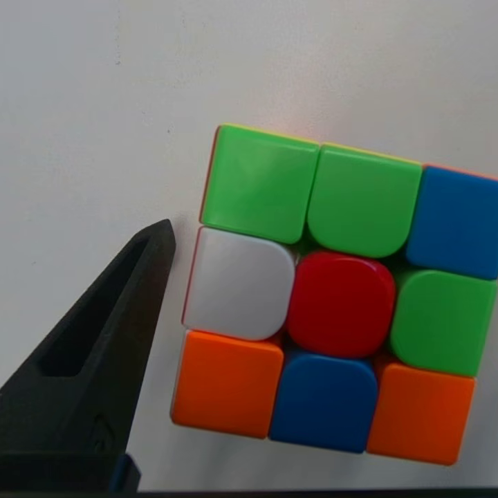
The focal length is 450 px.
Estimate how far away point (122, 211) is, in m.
0.135
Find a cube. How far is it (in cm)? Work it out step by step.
Position in the image: (342, 291)
Endpoints: (291, 295), (392, 316)
Apparent span = √((392 − 291)² + (316 − 295)²) = 103 px
True span ≈ 1.9 cm
Depth = focal length × true span ÷ apparent span = 450 × 1.9 ÷ 103 = 8.3 cm
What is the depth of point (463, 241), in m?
0.081
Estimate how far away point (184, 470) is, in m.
0.143
